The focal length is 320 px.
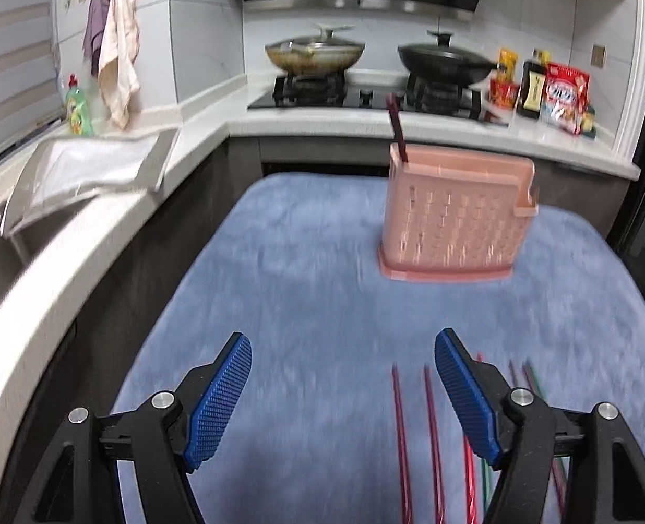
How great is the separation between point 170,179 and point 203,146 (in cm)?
15.3

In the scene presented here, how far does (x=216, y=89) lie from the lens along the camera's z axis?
35.61 inches

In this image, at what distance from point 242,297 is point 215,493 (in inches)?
8.59

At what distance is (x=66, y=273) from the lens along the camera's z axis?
304 mm

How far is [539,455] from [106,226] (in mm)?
492

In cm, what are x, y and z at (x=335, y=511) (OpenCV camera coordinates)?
(0.6, 19.0, 19.0)

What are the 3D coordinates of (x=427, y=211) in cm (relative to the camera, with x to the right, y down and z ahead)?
(11.0, -5.3, 32.3)

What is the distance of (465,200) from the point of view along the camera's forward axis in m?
0.305

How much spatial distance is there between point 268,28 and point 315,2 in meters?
0.226

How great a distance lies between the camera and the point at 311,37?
2.722 feet

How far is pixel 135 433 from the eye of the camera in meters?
0.061

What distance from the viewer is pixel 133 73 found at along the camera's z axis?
2.053 feet

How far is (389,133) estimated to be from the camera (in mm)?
729

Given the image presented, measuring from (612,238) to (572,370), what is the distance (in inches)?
40.39

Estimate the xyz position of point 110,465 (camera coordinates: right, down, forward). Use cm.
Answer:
(-6.0, 5.7, 6.2)

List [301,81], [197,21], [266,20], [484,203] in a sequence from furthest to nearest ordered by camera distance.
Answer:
1. [266,20]
2. [301,81]
3. [197,21]
4. [484,203]

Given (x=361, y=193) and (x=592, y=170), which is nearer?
(x=361, y=193)

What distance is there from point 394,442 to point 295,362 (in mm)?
119

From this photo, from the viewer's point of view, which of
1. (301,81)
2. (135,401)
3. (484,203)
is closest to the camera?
(135,401)

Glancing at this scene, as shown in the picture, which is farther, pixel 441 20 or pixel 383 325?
pixel 441 20

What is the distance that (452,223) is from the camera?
12.87 inches

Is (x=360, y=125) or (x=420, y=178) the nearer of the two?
(x=420, y=178)

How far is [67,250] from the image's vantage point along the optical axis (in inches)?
13.28
